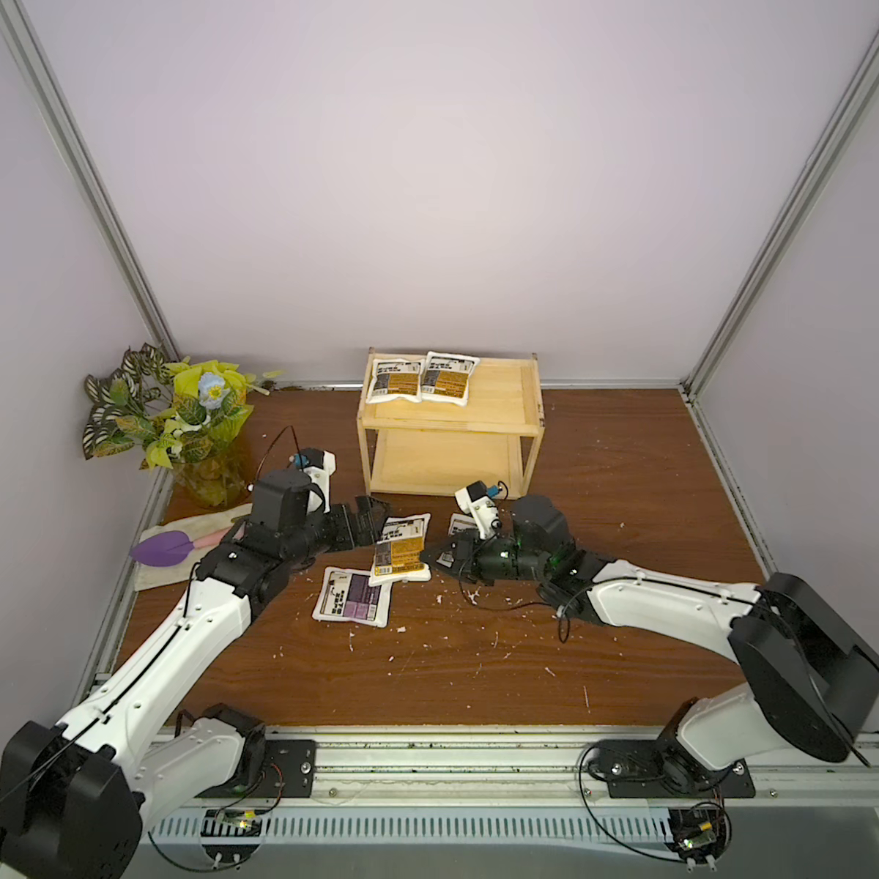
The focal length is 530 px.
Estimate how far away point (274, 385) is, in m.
1.288
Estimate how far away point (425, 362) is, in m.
0.971
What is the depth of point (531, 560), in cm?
71.0
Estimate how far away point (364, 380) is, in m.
0.936
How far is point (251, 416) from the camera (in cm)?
95.9
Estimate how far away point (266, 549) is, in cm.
61.2
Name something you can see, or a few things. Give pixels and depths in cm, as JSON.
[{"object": "yellow coffee bag", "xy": [446, 376], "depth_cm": 93.0}, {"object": "yellow coffee bag", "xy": [393, 379], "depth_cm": 93.6}]
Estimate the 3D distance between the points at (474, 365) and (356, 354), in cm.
22.0
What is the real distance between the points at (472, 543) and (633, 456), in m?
0.544
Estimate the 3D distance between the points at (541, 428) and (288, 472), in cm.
42.4
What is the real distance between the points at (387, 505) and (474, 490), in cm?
13.4
